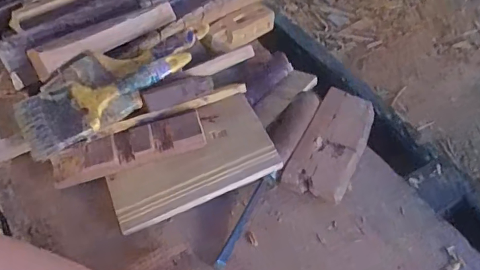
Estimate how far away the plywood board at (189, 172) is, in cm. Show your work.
Opposite edges: (110, 197), (265, 129)
Actual size parallel to the image plane ≈ 19.1 cm
Size in pixels = sqrt((265 - 110)^2 + (197 - 129)^2) = 169 px
Focal length ≈ 450 px
Distance from the camera = focal length * actual size / size in pixels = 450 * 19.1 / 169 = 50.9 cm
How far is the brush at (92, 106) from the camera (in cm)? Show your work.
Opposite edges: (30, 150), (191, 54)
Actual size parallel to the image plane ≈ 21.0 cm
Size in pixels = sqrt((191 - 30)^2 + (150 - 54)^2) = 187 px
Distance from the camera = focal length * actual size / size in pixels = 450 * 21.0 / 187 = 50.5 cm
